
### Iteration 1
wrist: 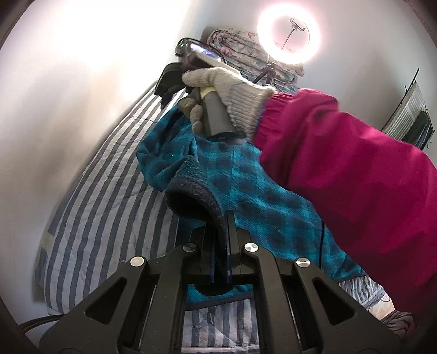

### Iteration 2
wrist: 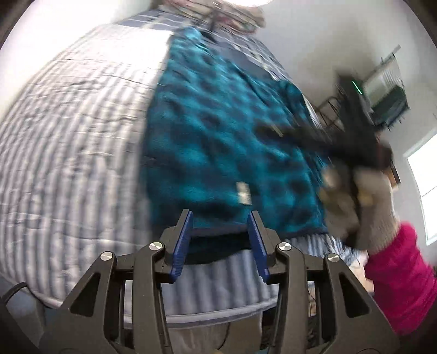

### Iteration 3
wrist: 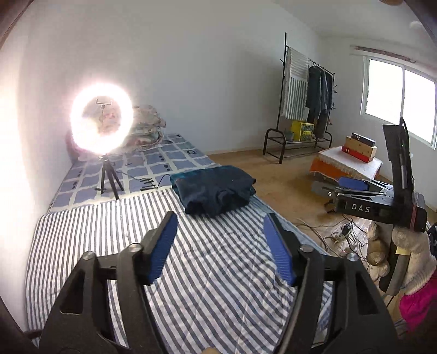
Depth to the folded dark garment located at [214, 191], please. It's about 62.9 cm away.
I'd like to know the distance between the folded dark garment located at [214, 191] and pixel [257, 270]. Approximately 32.7 cm.
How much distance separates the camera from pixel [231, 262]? 41.5 cm from the camera.
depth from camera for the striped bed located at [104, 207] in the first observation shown I'd estimate 22.5 cm.
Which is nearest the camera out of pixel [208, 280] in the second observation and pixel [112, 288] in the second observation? Pixel [112, 288] in the second observation is closest.
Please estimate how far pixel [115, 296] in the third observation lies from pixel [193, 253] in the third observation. ~25.6 cm
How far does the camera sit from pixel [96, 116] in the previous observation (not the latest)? Looks like 21.8 cm.
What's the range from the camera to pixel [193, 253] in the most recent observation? I'd estimate 43.7 cm.
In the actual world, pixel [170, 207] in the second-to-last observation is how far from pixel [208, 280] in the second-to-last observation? Looks like 10.7 cm.
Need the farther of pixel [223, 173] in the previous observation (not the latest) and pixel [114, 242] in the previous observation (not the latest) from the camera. The farther one is pixel [223, 173] in the previous observation (not the latest).
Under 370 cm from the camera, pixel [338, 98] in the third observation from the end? yes
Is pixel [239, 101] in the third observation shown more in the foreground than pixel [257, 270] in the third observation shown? no
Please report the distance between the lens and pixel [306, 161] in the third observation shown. It's roughly 218.8 cm from the lens.
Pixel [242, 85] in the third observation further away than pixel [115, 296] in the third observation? yes
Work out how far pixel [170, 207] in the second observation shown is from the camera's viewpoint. Maybe 18.6 cm.
